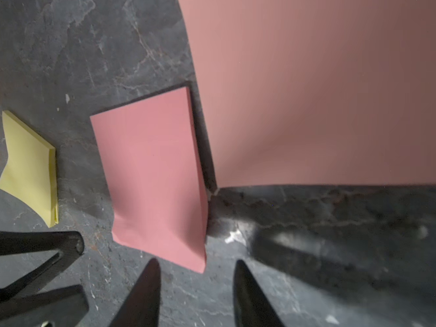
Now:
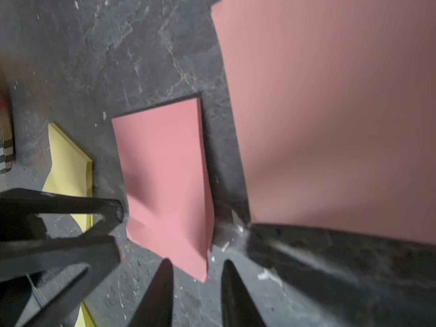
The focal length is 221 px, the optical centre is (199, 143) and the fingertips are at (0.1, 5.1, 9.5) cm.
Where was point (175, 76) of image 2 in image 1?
[141, 53]
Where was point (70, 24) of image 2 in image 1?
[24, 0]
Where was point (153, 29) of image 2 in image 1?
[117, 4]
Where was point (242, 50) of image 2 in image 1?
[204, 24]
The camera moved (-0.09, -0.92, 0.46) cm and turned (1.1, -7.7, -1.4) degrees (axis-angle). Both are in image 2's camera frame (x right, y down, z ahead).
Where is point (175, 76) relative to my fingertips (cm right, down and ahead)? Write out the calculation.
In image 1: (141, 53)
Lens distortion: small, but non-square pixels can throw off triangulation
Estimated depth ~ 10.6 cm
Right of the camera ~ -1.2 cm
Down from the camera ~ -3.0 cm
From the fingertips = (right, down, depth) - fingertips = (-1.2, -3.0, 10.6) - (0.1, 5.1, 9.5) = (-1.3, -8.1, 1.1) cm
Between the fingers? no
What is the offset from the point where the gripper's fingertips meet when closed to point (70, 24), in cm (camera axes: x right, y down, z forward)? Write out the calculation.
In image 1: (24, 0)
Lens distortion: small
With the camera's turn undone = (24, 0) rotated by (-1.1, 7.7, 1.4) degrees = (73, 15)
Shift in y = 15 - 24 = -9 px, too small to triangulate
Estimated depth ~ 16.0 cm
Right of the camera ~ -9.3 cm
Down from the camera ~ -8.0 cm
From the fingertips = (right, down, depth) - fingertips = (-9.3, -8.0, 16.0) - (0.1, 5.1, 9.5) = (-9.4, -13.1, 6.5) cm
Between the fingers? no
